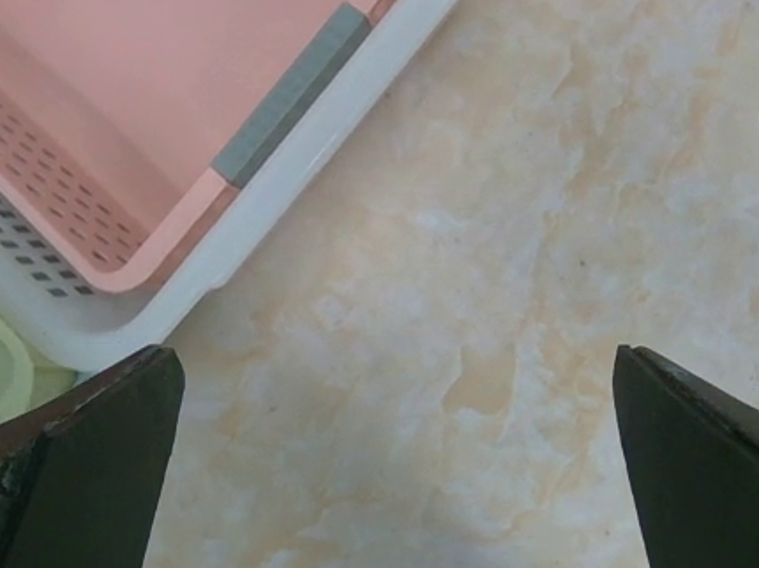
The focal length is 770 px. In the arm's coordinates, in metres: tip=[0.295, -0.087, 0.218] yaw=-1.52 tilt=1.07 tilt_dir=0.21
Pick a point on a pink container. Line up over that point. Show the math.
Pink container: at (113, 2)
Where the gripper would land: (519, 390)
Offset right in the image: about -0.208 m
Offset up in the image: about 0.204 m
Image right, in the arm's axes = (cos(yaw), sin(yaw)) = (cos(-1.52), sin(-1.52)) = (0.051, -0.999)
Image up, in the arm's axes = (-sin(yaw), cos(yaw)) = (0.999, 0.051)
Move = offset right * image right + offset up * image up = -0.208 * (0.051, -0.999) + 0.204 * (0.999, 0.051) = (0.193, 0.218) m
Target = tip + move = (0.295, -0.087) + (0.193, 0.218) = (0.488, 0.131) m
Length of the move = sqrt(0.193^2 + 0.218^2) = 0.291 m
Lined up before moving (within 0.02 m)? 0.291 >= 0.02, so no
